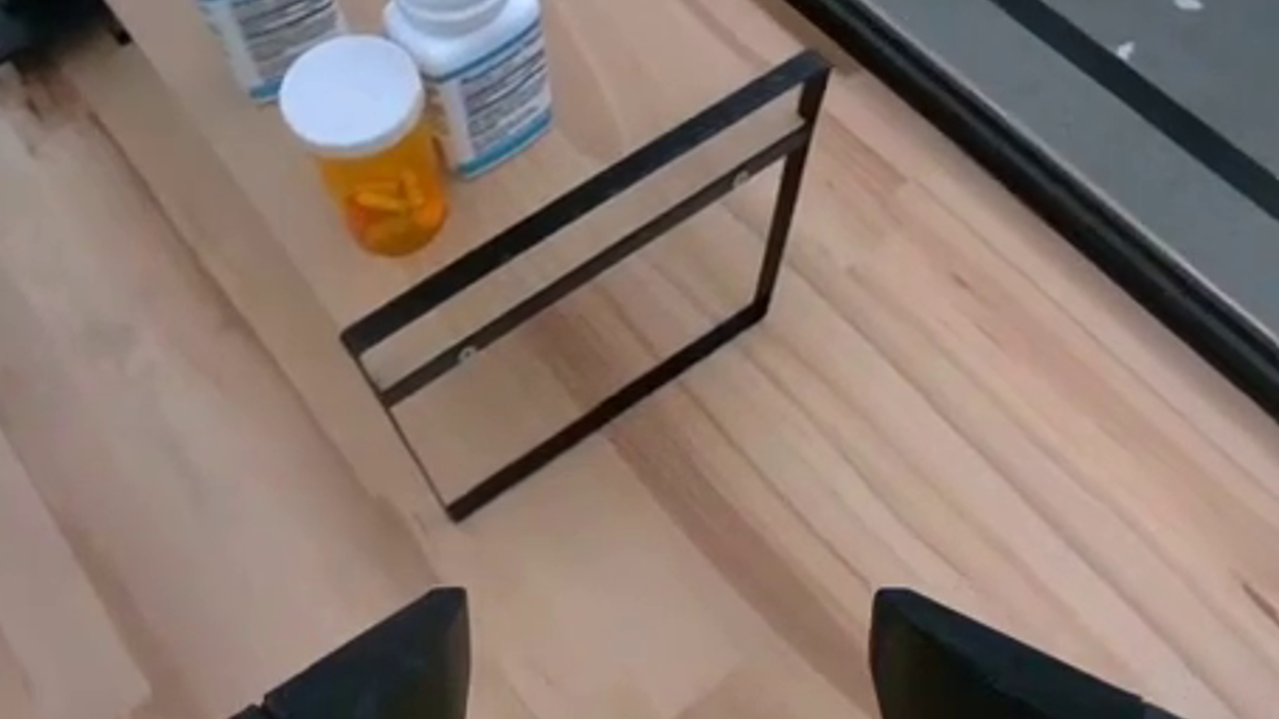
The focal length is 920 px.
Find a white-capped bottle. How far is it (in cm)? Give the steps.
Position in the image: (462, 15)
Opposite edges: (423, 69), (541, 17)
Size in the image = √((541 − 423)² + (69 − 17)²) = 129 px
Actual size ≈ 4.4 cm
Distance from the camera = focal length × actual size ÷ size in the image = 920 × 4.4 ÷ 129 = 31.4 cm
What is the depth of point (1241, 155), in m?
1.517
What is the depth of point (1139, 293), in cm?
49.2
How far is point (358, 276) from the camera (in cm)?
34.2
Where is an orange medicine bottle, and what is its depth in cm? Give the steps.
Position in the image: (355, 94)
Opposite edges: (321, 43), (434, 234)
Size in the image = √((434 − 321)² + (234 − 43)²) = 222 px
Actual size ≈ 7.3 cm
Distance from the camera = focal length × actual size ÷ size in the image = 920 × 7.3 ÷ 222 = 30.3 cm
